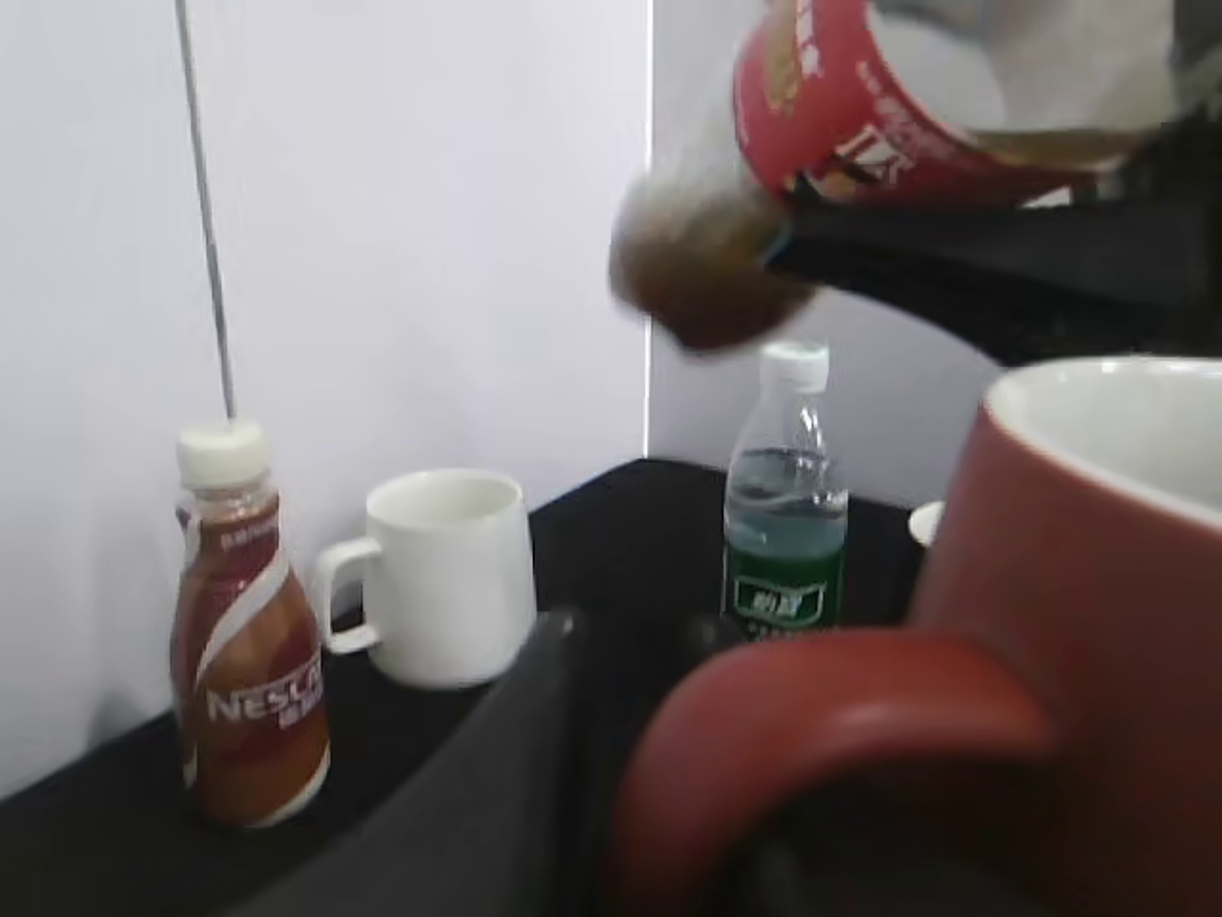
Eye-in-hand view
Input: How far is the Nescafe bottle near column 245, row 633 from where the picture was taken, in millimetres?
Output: 364 millimetres
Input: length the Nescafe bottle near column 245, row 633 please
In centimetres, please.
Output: 16.1 centimetres
